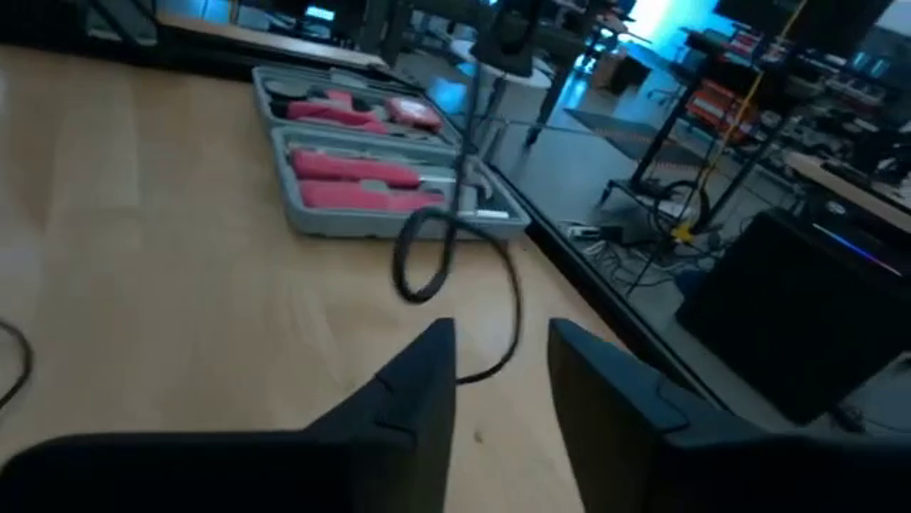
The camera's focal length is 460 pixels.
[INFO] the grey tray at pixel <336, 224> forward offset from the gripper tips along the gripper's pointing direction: 8 inches
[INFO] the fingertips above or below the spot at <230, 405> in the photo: above
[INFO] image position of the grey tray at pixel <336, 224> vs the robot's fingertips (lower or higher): higher
